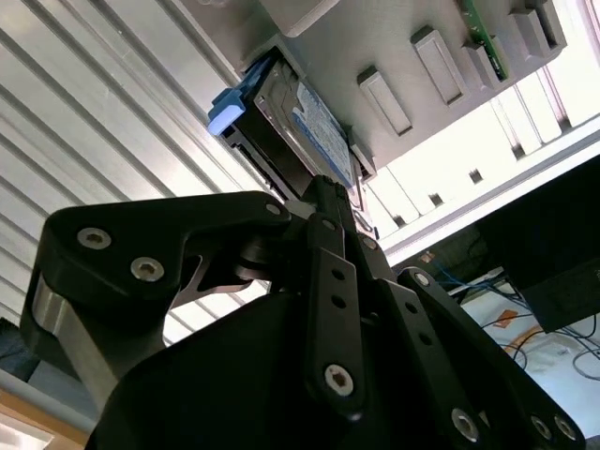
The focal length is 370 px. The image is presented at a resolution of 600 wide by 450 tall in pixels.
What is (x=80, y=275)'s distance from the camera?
0.231 feet

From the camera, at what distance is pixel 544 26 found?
0.248 m

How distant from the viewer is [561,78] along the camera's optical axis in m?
0.287

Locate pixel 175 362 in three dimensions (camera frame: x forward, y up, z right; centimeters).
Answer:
(6.3, -2.4, -2.1)

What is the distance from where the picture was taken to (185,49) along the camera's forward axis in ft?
0.939

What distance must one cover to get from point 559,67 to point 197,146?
299 mm

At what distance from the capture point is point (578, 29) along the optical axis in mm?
269

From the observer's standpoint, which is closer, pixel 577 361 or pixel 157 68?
pixel 157 68

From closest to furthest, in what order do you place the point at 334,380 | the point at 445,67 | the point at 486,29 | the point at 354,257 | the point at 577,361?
the point at 334,380 < the point at 354,257 < the point at 486,29 < the point at 445,67 < the point at 577,361

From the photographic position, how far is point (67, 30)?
0.926ft

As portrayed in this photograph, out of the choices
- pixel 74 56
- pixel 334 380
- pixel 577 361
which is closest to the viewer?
pixel 334 380

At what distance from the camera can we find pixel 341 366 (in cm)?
6.9

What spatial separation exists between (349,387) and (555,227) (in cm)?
123.8

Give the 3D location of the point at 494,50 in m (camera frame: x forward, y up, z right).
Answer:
(0.247, 0.116, 0.132)

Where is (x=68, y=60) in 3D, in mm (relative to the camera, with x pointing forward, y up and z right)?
(294, 130, -184)

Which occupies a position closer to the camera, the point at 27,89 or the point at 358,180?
the point at 358,180

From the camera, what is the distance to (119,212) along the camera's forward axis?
8.5cm

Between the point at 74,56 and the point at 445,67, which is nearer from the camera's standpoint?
the point at 445,67

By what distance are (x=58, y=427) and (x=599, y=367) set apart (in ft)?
6.143

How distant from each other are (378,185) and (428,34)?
0.427 ft

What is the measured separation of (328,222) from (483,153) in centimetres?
26.0

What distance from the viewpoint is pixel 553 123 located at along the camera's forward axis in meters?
0.306

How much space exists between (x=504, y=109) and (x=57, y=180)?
0.406 meters
